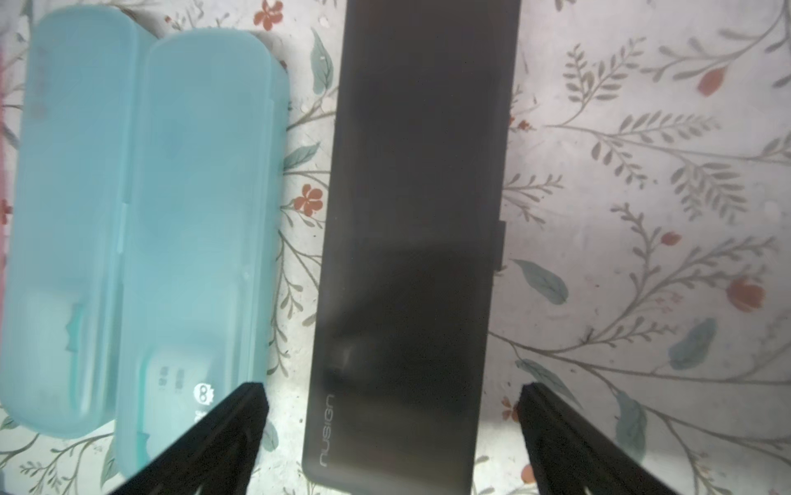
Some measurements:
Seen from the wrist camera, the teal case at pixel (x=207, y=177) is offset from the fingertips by 94 mm left.
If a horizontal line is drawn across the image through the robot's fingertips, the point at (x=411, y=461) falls below it.
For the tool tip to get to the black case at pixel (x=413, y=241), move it 8 mm right, 37 mm up and 41 mm forward.
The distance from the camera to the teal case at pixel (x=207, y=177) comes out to 140 mm.
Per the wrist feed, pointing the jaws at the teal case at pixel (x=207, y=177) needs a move up.
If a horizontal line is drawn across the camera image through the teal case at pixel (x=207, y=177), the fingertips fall below it.
